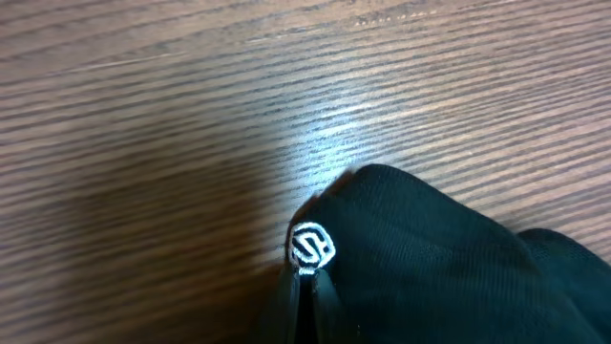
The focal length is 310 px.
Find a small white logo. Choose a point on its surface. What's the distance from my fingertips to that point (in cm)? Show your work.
Where the fingertips would meet: pixel (303, 282), depth ≈ 9.5 cm
Small white logo: pixel (310, 243), depth ≈ 9.1 cm
Forward = object depth - fingertip depth = 9.1 - 9.5 = -0.4 cm
Right of the fingertips ≈ 0.2 cm
Down from the fingertips ≈ -1.3 cm
Straight-line distance = sqrt(forward^2 + right^2 + down^2) = sqrt((-0.4)^2 + 0.2^2 + (-1.3)^2) = 1.4 cm
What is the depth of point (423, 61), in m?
0.108
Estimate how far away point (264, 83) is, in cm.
10.0
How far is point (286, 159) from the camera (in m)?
0.100
